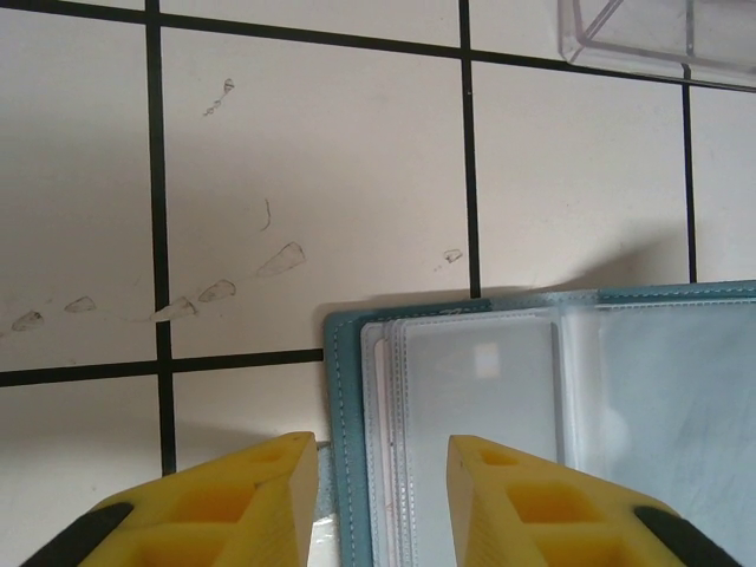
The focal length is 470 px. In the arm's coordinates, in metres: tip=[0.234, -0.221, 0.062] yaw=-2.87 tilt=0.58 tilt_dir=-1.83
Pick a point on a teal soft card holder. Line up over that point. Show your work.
Teal soft card holder: pixel (631, 380)
Where the gripper would land: (328, 403)
Offset right in the image ≈ 0.107 m
Offset up in the image ≈ 0.003 m
Image right, in the arm's axes = (cos(yaw), sin(yaw)) = (cos(-2.87), sin(-2.87)) = (-0.963, -0.268)
Image up, in the arm's axes = (-sin(yaw), cos(yaw)) = (0.268, -0.963)
Move = offset right * image right + offset up * image up = 0.107 * (-0.963, -0.268) + 0.003 * (0.268, -0.963) = (-0.102, -0.032) m
New position = tip + move = (0.234, -0.221) + (-0.102, -0.032) = (0.132, -0.253) m
Length of the move = sqrt((-0.102)^2 + (-0.032)^2) = 0.107 m
Already lined up (within 0.02 m)? 0.107 >= 0.02, so no
